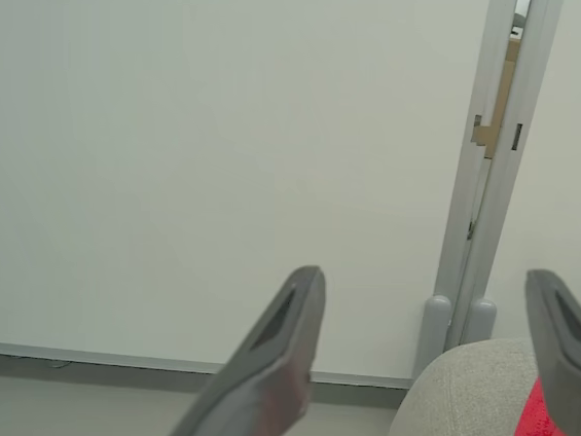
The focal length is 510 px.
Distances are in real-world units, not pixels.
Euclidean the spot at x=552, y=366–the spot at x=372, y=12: 0.578 meters
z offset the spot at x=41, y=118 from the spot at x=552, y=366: 0.619 meters
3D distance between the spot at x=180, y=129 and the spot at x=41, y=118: 0.168 meters
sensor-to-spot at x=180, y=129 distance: 0.676 meters
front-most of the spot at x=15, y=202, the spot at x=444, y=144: the spot at x=444, y=144
